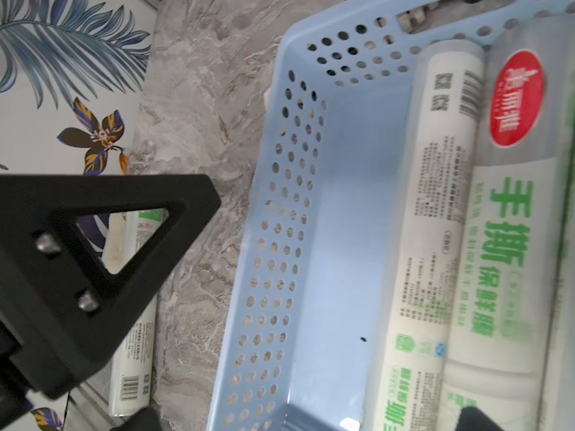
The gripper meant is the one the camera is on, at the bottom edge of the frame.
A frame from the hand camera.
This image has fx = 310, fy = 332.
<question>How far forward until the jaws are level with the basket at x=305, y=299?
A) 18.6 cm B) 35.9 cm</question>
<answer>A</answer>
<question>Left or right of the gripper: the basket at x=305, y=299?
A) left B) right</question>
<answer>A</answer>
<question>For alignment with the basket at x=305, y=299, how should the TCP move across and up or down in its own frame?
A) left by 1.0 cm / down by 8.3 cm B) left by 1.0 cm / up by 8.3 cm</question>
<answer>A</answer>
